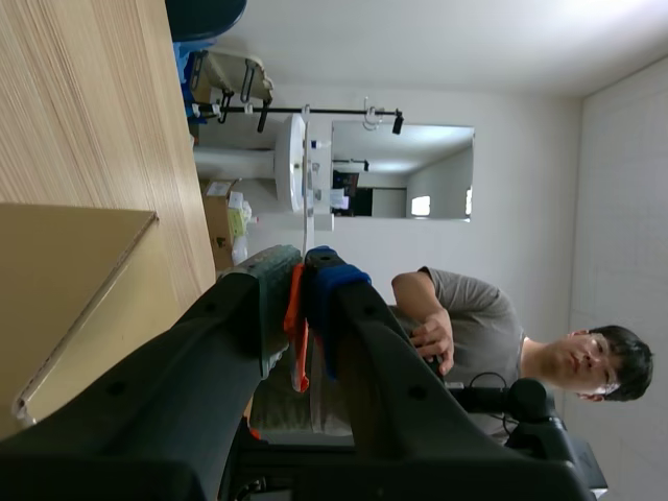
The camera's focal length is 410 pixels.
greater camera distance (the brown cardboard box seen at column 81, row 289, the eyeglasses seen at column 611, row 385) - The eyeglasses.
